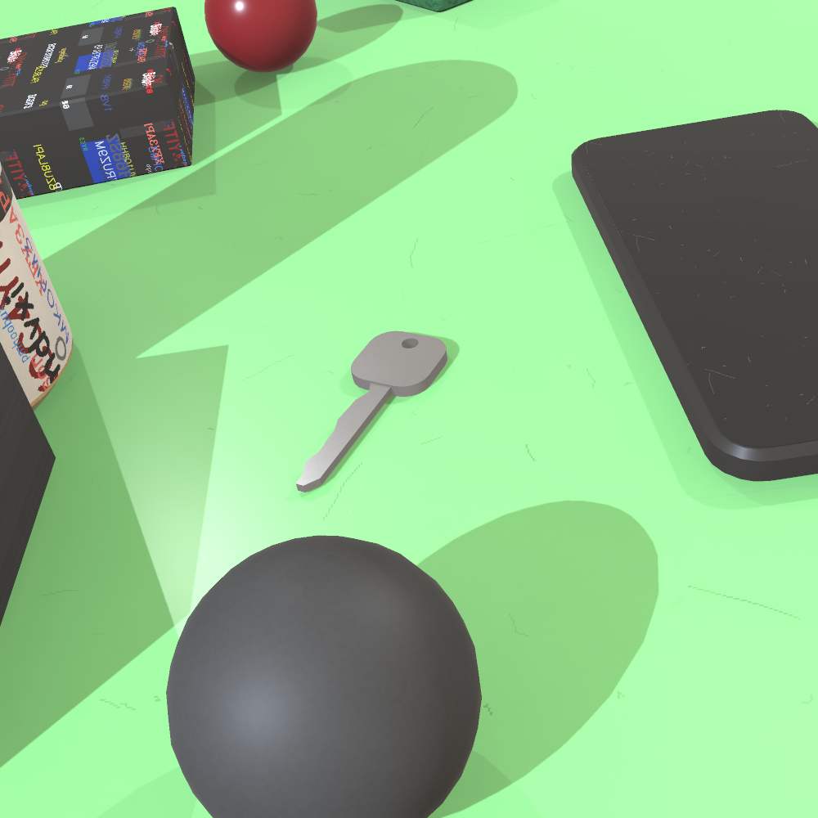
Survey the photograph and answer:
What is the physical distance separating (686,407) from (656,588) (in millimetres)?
45

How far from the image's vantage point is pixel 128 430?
0.226 metres

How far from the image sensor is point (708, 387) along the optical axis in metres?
0.197

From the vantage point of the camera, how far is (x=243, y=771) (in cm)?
11.9

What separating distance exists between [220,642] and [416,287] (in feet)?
0.485

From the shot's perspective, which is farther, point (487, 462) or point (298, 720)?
point (487, 462)

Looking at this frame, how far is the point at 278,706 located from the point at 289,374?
12.5cm

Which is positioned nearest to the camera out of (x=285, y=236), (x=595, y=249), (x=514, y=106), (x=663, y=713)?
(x=663, y=713)

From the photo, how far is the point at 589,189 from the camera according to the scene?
26.9 cm

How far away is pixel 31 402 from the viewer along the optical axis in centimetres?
23.0

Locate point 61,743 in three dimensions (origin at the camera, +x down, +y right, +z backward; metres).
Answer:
(0.055, -0.057, -0.163)

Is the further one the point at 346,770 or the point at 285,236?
the point at 285,236

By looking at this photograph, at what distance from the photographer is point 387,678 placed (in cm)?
11.9

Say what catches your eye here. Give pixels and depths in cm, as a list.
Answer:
- phone (722,275): 22.7 cm
- ball (324,686): 11.8 cm

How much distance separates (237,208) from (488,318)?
4.08 inches

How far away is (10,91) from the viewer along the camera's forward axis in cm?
32.9

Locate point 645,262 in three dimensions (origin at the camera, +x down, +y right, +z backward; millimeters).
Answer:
(-34, 56, -235)

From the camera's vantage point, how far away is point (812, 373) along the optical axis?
0.644 ft
